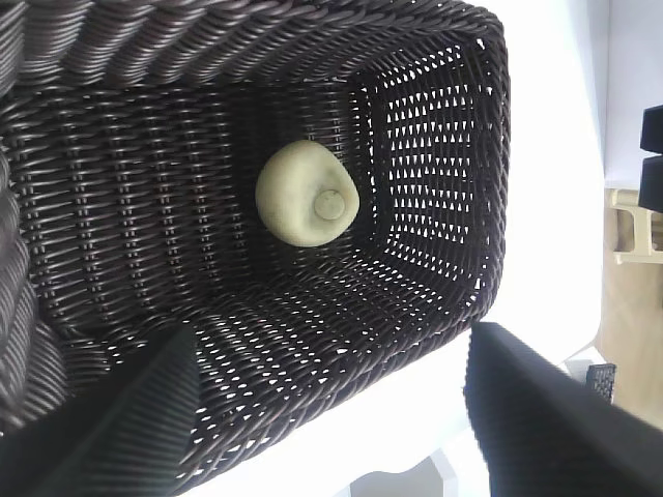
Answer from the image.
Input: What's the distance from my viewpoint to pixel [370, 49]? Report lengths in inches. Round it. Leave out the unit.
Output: 11
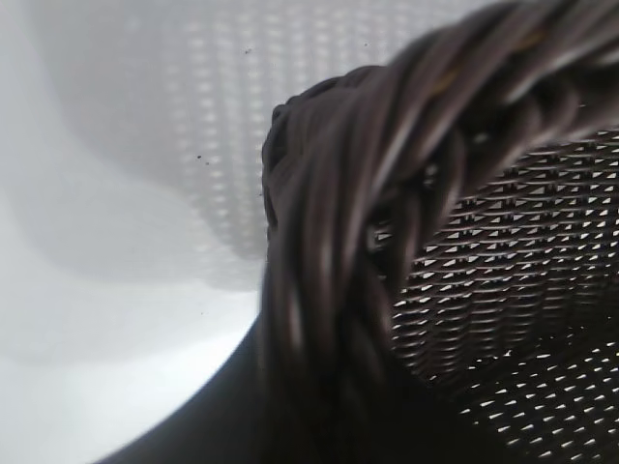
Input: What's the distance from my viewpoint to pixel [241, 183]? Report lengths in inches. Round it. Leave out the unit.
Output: 9
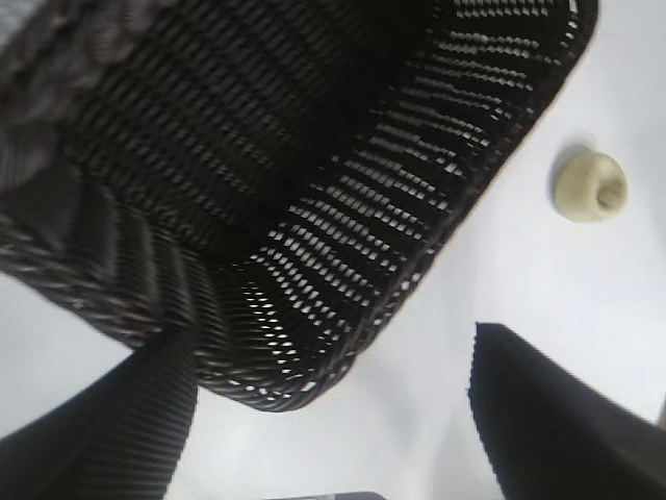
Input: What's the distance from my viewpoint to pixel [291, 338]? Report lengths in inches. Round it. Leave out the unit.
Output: 11
